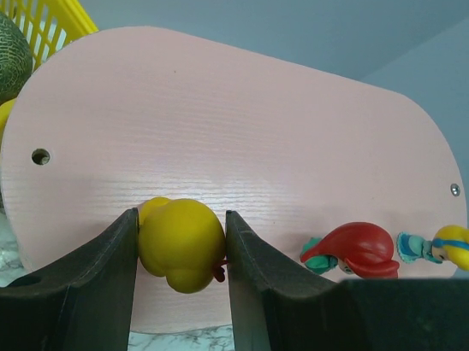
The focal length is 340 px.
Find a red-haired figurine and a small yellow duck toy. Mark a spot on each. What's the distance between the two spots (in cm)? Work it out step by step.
Red-haired figurine: pixel (359, 247), depth ≈ 18.6 cm
Small yellow duck toy: pixel (181, 236), depth ≈ 12.8 cm
Gap across the image ≈ 9.8 cm
Depth gap = 18.6 - 12.8 = 5.8 cm
Distance = √(gap across the image² + depth gap²) = √(9.8² + 5.8²) = 11.4 cm
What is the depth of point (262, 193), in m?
0.22
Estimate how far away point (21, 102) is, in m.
0.16
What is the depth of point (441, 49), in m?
0.63
